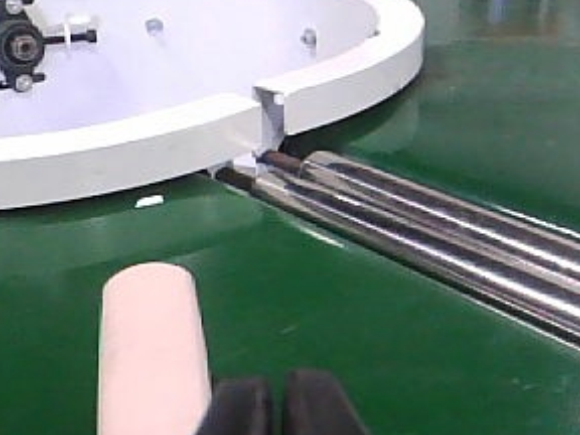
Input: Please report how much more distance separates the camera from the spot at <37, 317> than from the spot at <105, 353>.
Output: Approx. 13.1 centimetres.
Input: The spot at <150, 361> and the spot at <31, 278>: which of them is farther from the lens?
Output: The spot at <31, 278>.
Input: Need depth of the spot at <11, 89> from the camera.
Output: Approx. 111.1 centimetres.
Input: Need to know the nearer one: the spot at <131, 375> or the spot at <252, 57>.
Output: The spot at <131, 375>.
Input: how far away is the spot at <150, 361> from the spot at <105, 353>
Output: Approx. 2.5 centimetres.
